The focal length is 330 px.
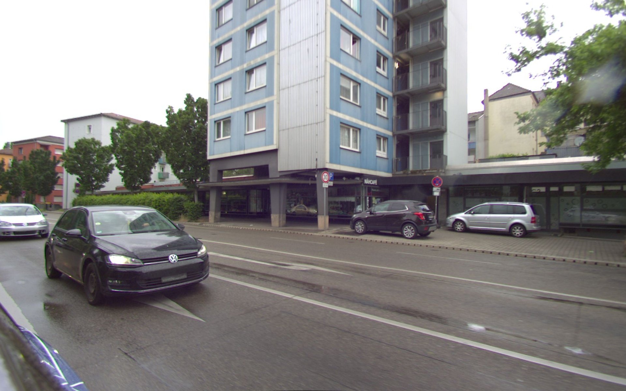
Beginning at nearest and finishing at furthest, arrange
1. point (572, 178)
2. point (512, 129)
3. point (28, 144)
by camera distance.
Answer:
point (572, 178) < point (512, 129) < point (28, 144)

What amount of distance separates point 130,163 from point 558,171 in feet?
127

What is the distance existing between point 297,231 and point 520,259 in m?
10.6

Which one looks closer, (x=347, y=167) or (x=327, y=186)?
(x=327, y=186)

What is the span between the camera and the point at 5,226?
12873 mm

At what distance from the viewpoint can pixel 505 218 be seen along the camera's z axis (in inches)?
631

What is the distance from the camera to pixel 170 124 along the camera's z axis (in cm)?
2599

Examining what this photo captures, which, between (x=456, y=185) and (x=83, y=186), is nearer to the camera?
(x=456, y=185)

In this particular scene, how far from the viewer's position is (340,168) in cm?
1823

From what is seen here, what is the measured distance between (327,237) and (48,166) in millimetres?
61997

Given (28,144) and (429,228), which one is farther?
(28,144)

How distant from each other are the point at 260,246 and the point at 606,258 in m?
10.7

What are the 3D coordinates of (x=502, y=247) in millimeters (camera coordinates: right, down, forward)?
(7253, 1932, 12123)

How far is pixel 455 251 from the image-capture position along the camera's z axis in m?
11.6

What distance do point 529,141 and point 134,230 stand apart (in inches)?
1895

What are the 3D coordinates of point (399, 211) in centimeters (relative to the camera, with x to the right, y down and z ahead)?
(410, 74, 1459)

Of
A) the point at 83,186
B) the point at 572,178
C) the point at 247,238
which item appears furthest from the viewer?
the point at 83,186

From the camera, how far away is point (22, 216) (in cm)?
1360

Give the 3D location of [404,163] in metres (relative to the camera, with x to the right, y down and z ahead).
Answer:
(7.30, -2.28, 24.77)

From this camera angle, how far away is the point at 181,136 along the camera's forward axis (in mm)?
25980

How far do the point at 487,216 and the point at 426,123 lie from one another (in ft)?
28.1

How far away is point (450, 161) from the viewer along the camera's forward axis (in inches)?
863

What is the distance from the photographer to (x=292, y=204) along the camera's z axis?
24.2m
